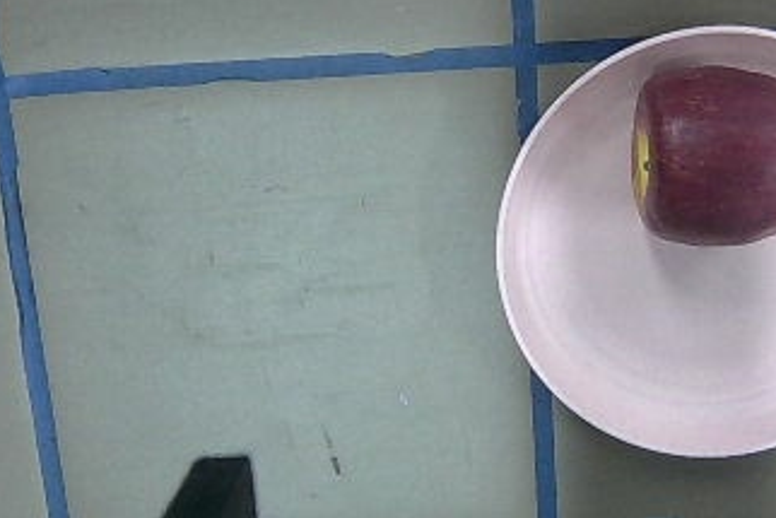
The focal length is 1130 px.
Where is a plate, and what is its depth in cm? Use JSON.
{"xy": [692, 350], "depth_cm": 53.5}
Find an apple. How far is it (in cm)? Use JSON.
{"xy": [719, 133], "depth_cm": 44.0}
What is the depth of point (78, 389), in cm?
53.9
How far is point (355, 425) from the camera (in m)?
0.546
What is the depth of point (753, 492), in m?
0.558
